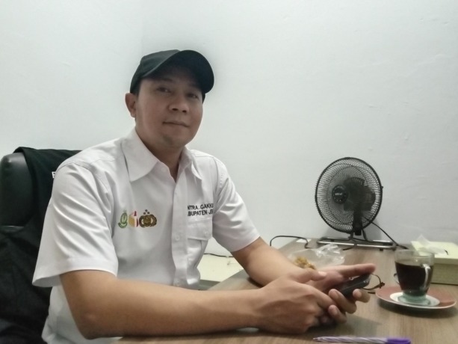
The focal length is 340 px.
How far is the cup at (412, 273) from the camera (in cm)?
67.5
